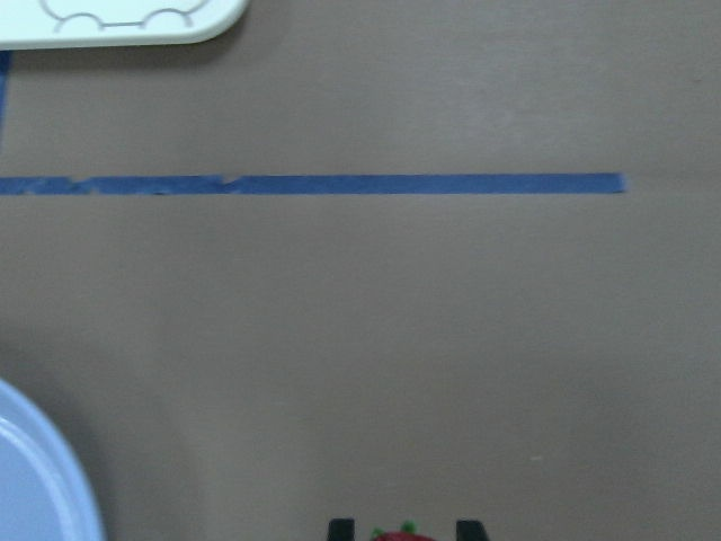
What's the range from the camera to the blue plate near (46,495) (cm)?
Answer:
24.2 cm
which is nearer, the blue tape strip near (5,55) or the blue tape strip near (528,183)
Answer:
The blue tape strip near (528,183)
